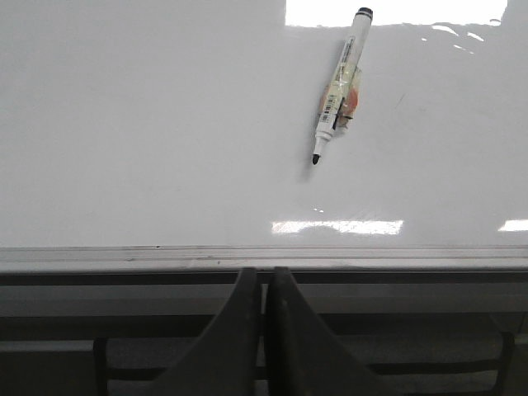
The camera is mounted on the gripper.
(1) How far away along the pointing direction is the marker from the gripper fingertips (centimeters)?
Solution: 22.8 cm
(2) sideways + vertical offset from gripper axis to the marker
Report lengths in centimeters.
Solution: right: 6.4 cm, up: 2.0 cm
